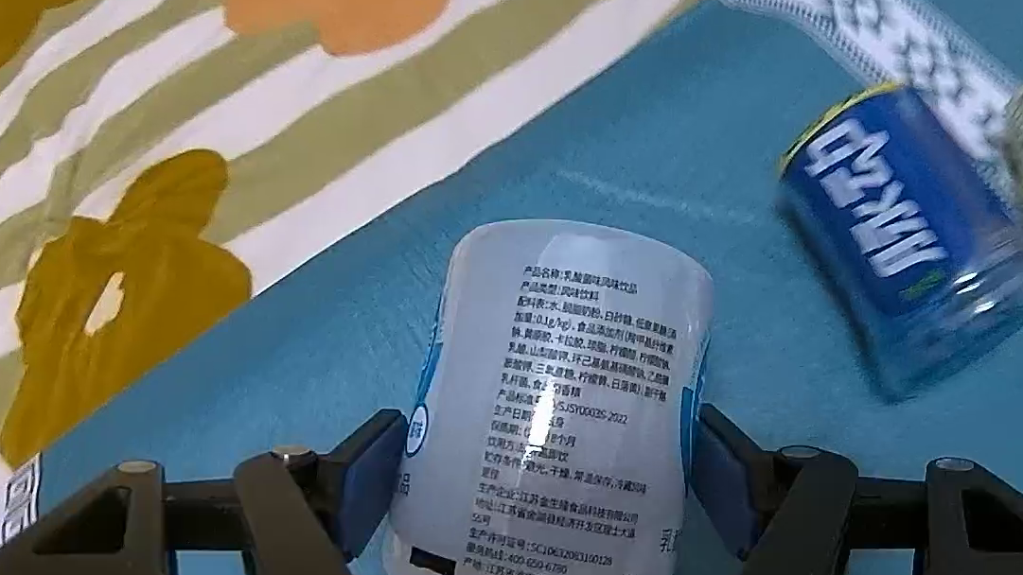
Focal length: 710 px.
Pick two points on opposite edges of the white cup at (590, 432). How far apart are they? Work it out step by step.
Physical size ≈ 5.2 cm
Edges: (419, 404), (692, 449)
Size in pixels = √((692 - 419)² + (449 - 404)²) = 277 px
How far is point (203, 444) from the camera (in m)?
0.232
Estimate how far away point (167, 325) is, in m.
0.460
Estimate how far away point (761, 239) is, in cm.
25.0
